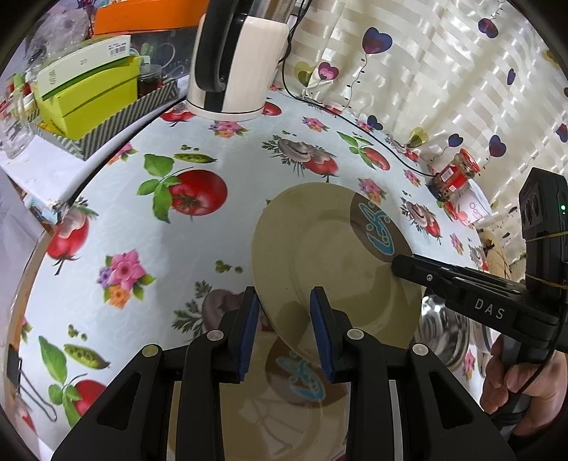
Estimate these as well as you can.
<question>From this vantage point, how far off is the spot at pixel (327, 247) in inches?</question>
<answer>6.2 inches</answer>
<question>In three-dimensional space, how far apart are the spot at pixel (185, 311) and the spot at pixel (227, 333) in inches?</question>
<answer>4.1 inches</answer>
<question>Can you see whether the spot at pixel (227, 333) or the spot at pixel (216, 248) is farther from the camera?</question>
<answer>the spot at pixel (216, 248)</answer>
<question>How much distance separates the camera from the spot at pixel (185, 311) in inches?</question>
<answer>6.4 inches</answer>
